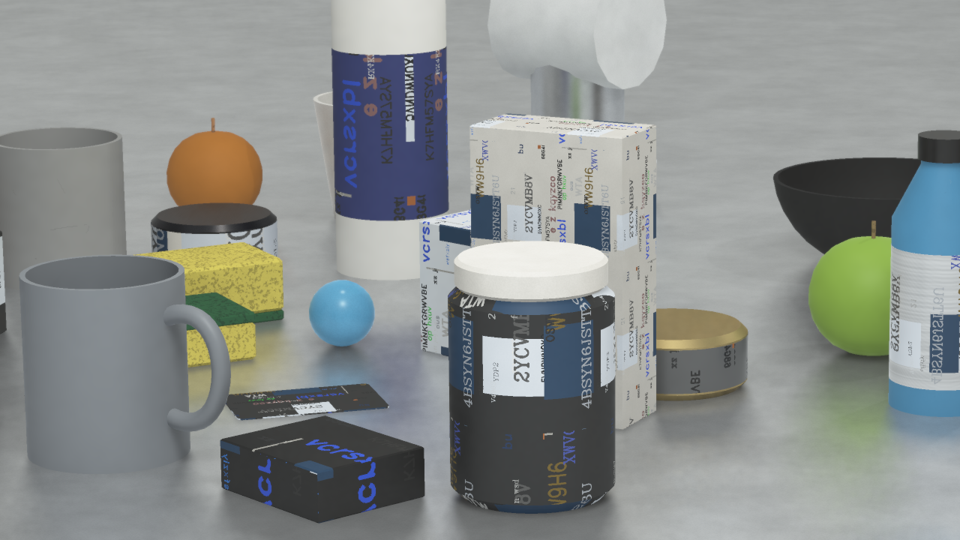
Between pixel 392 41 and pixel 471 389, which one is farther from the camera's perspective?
pixel 392 41

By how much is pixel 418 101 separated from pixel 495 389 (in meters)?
0.537

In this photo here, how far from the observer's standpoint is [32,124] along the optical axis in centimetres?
262.0

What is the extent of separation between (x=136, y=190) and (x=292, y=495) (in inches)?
33.86

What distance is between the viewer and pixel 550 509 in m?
1.496

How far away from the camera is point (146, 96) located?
9.063 ft

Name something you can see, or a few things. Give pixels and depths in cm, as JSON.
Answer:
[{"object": "mug", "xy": [112, 364], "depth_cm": 156.3}, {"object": "card", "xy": [304, 401], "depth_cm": 170.8}]

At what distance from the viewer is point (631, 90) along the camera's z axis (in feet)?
9.065

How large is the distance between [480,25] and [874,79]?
1.735 ft

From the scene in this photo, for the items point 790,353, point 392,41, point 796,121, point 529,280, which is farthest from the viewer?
point 796,121

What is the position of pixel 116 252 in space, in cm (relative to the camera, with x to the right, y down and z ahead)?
(-24.0, -1.2, 200.8)

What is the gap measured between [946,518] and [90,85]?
4.922 ft

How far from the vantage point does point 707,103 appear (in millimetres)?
2686

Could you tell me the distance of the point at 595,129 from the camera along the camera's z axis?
5.360ft

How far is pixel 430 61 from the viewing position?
1991mm

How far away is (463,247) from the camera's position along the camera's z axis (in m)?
1.783

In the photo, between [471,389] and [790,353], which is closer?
[471,389]

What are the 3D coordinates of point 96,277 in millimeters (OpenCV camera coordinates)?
(-206, 4, 1636)
